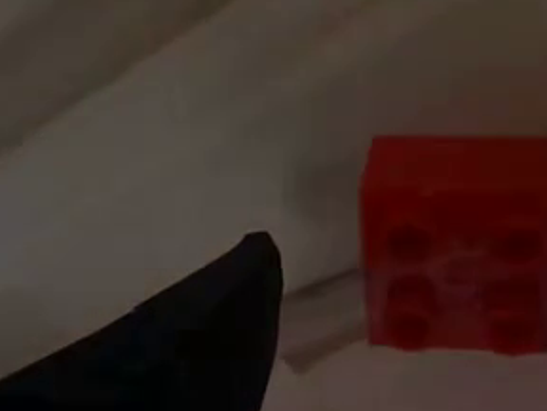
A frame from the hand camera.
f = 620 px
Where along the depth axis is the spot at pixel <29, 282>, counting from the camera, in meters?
About 0.146 meters.
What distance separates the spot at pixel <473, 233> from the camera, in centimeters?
Approximately 8.8 centimeters.
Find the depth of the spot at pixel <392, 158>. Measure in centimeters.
The depth is 10.0 centimeters.
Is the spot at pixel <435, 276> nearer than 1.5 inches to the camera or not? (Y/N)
N.
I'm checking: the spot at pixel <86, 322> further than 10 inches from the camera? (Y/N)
N.
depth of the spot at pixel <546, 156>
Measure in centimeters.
It's 9.4 centimeters away.
